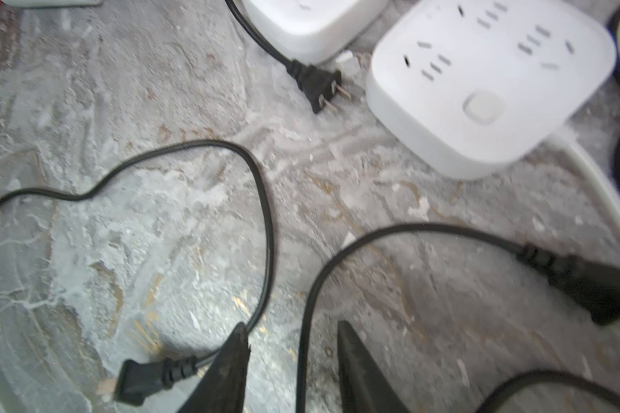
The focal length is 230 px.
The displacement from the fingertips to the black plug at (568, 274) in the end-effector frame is 130 mm to the right, 10 mm up and 23 mm forward.
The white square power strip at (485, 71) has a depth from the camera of 123 mm.
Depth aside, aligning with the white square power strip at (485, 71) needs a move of 101 mm to the right and 92 mm up.
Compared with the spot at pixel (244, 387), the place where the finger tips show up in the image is higher.
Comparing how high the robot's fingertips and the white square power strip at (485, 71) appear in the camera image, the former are lower.
